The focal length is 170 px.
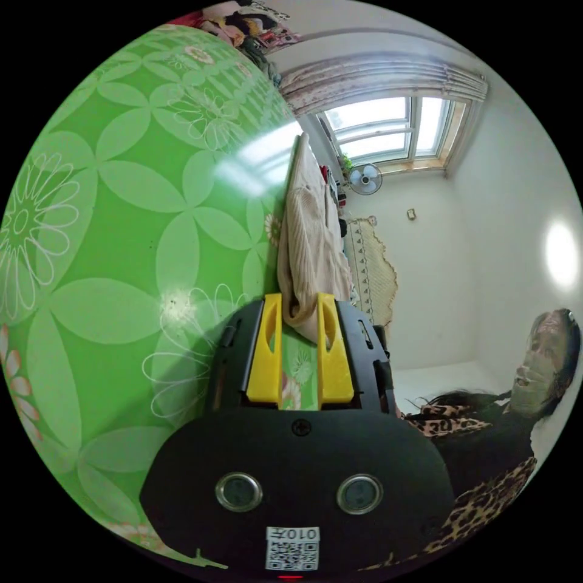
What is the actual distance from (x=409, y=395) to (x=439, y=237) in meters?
3.033

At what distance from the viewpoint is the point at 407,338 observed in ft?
9.710

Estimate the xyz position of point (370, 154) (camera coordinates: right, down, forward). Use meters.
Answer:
(1.613, -3.027, 2.652)

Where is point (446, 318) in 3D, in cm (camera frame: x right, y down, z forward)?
(305.4, 42.6, 261.5)

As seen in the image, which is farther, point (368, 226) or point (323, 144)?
point (368, 226)

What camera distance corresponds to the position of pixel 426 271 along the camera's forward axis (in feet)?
9.057

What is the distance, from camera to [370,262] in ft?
10.192

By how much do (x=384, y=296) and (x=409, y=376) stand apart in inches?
65.73

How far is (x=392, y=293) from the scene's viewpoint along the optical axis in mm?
2977

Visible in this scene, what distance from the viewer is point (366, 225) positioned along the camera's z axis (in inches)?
123.45

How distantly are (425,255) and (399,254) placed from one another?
56.5 cm

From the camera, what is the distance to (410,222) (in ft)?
9.269

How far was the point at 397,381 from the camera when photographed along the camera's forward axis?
2.586 m

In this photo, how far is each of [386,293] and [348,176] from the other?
228.2 cm

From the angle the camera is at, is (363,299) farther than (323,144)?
Yes

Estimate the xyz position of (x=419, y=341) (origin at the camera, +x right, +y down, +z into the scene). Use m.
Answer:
(2.555, 0.898, 2.858)

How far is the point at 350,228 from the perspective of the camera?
3.231 metres

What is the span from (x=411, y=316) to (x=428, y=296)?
534mm

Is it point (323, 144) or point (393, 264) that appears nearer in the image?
point (323, 144)

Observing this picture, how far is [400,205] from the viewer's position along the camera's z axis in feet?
9.431

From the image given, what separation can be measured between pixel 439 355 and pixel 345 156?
172.49 inches
